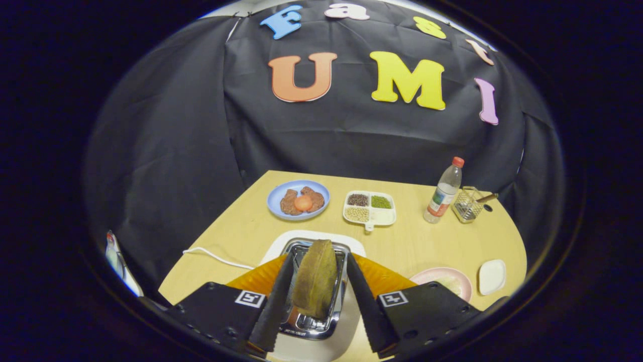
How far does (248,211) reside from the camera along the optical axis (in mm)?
484

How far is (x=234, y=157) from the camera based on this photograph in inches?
30.99

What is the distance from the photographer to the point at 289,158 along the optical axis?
789 millimetres

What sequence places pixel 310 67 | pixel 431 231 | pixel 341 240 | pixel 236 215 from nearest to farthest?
pixel 341 240, pixel 431 231, pixel 236 215, pixel 310 67

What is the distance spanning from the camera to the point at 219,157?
670 mm

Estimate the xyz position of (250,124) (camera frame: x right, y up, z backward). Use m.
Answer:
(-0.378, 0.346, -0.697)

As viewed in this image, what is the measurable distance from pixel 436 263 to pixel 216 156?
97.4 centimetres

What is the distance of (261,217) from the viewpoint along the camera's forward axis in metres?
0.463

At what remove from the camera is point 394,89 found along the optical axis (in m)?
0.548

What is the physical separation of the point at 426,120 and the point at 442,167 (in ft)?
0.950

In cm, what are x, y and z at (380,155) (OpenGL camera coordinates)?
(25.4, 15.5, -71.9)

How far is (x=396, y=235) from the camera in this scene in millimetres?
397

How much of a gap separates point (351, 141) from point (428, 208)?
18.46 inches

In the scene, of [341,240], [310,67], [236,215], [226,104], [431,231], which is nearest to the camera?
[341,240]

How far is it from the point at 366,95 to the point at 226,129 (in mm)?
702

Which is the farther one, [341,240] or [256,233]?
[256,233]

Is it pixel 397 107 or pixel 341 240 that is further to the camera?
pixel 397 107

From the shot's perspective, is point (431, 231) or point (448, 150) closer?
point (431, 231)

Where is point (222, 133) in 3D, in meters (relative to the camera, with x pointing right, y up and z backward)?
(-0.521, 0.290, -0.649)

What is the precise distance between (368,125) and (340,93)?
0.210 m

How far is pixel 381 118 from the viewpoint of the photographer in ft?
2.077

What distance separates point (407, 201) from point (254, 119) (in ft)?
2.574

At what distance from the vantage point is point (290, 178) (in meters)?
0.703
